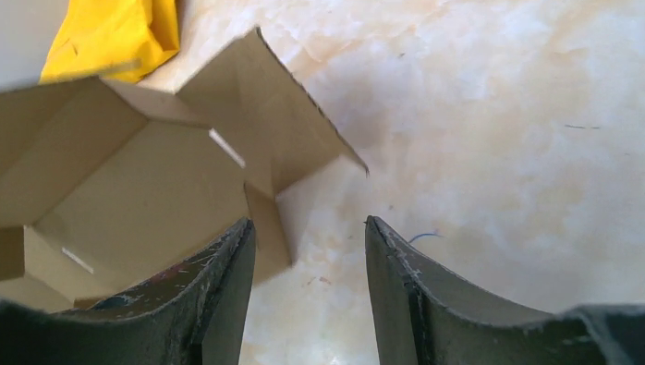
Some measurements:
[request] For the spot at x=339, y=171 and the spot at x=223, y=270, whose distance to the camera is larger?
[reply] the spot at x=339, y=171
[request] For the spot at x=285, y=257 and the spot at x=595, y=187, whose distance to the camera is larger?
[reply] the spot at x=285, y=257
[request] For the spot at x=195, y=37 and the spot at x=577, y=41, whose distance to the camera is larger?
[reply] the spot at x=195, y=37
